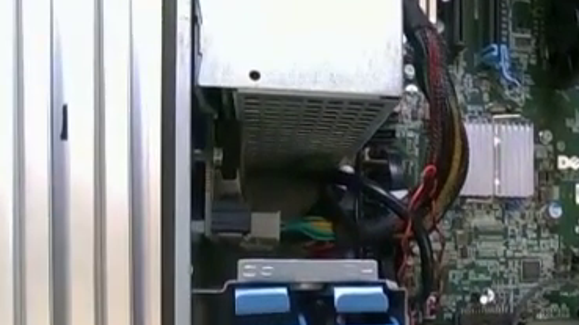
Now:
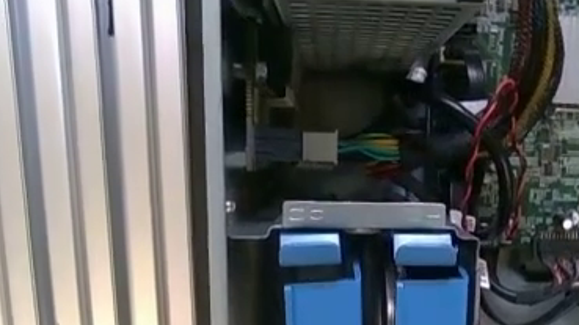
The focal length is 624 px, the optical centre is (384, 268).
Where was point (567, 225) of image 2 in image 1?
[483, 300]
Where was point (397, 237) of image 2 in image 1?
[337, 290]
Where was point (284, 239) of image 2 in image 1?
[239, 292]
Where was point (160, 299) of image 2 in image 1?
out of view
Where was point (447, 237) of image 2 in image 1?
[380, 289]
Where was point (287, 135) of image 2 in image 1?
[240, 208]
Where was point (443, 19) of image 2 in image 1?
[369, 114]
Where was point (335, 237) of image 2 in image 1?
[283, 290]
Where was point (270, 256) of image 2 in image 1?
[225, 311]
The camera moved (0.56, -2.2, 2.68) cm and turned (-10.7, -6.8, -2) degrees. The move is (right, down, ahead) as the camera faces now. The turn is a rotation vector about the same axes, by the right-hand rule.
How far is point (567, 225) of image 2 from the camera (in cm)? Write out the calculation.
Match in image 1: (483, 300)
Lens distortion: small
With the camera's turn undone = (483, 300) rotated by (10.7, 6.8, 2) degrees = (563, 187)
Shift in y = 187 − 225 = -38 px
Pixels from centre = 187 − 268 = -81 px
Depth = (focal length × move down − pixels from centre × move ahead) / shift = (624 × (-2.2) − (-81) × 2.68) / (-38) = (-1372.8 − (-217.08)) / (-38) = -1155.72 / (-38) = 30.4 cm
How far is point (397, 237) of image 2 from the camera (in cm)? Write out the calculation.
Match in image 1: (337, 290)
Lens distortion: small
With the camera's turn undone = (337, 290) rotated by (10.7, 6.8, 2) degrees = (413, 172)
Shift in y = 172 − 237 = -65 px
Pixels from centre = 172 − 268 = -96 px
Depth = (focal length × move down − pixels from centre × move ahead) / shift = (624 × (-2.2) − (-96) × 2.68) / (-65) = (-1372.8 − (-257.28)) / (-65) = -1115.52 / (-65) = 17.2 cm
